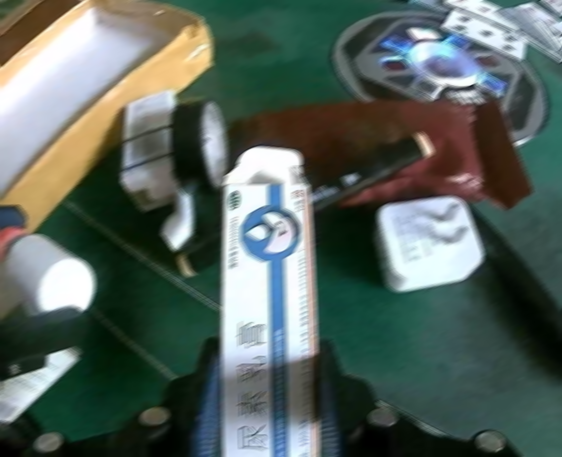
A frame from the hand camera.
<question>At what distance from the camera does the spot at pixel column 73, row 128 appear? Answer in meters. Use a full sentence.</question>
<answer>Relative to the camera, the spot at pixel column 73, row 128 sits at a depth of 0.217m.</answer>
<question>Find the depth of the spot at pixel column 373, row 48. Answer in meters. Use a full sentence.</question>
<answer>The camera depth at the spot at pixel column 373, row 48 is 0.284m.</answer>
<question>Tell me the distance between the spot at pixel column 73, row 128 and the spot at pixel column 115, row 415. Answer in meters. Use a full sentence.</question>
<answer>The real-world distance between the spot at pixel column 73, row 128 and the spot at pixel column 115, row 415 is approximately 0.190m.</answer>
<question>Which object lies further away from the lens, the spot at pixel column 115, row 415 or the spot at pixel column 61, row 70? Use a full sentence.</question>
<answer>Comparing the spot at pixel column 115, row 415 with the spot at pixel column 61, row 70, the object at greater depth is the spot at pixel column 61, row 70.</answer>
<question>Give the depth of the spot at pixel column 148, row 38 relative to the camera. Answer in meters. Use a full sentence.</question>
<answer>Along the camera's viewing axis, the spot at pixel column 148, row 38 is 0.325m out.</answer>
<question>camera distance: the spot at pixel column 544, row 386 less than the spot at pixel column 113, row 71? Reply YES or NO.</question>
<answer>YES.</answer>
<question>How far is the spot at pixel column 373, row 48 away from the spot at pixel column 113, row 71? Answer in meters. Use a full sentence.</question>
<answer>Going straight from the spot at pixel column 373, row 48 to the spot at pixel column 113, row 71 covers 0.249m.</answer>
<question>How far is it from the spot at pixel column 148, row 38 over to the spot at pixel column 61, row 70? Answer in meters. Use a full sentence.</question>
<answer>distance from the spot at pixel column 148, row 38 to the spot at pixel column 61, row 70 is roughly 0.116m</answer>
